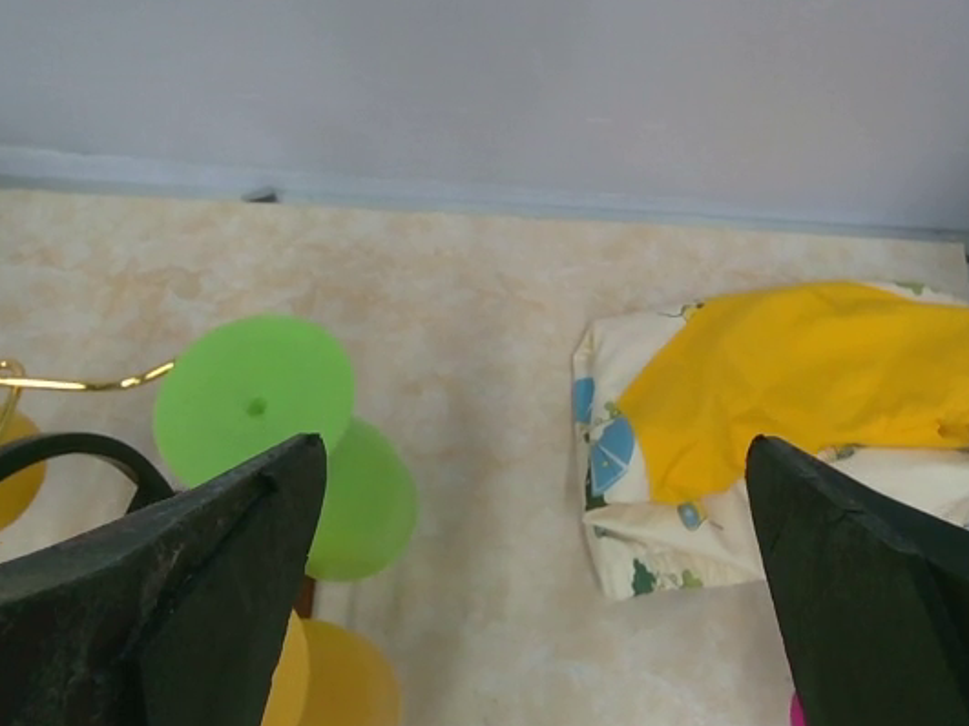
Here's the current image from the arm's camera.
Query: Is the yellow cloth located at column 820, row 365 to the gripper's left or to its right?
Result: Right, I think.
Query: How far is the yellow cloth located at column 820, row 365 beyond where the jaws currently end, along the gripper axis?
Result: Close to 22.5 cm.
